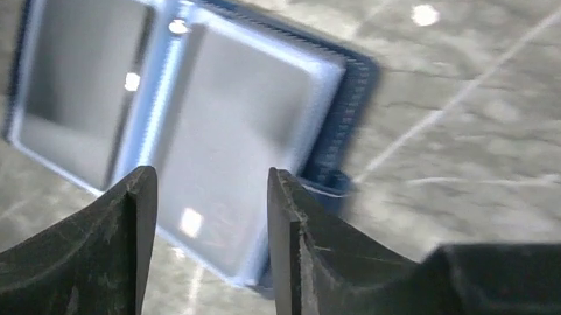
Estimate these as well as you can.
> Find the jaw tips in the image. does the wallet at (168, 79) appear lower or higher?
In the image, the wallet at (168, 79) appears higher than the jaw tips.
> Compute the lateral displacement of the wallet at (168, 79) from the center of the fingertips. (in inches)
Should be 0.8 in left.
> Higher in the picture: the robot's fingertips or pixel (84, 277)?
The robot's fingertips are higher in the picture.
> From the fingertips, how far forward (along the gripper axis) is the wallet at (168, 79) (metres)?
Something like 0.062 m.
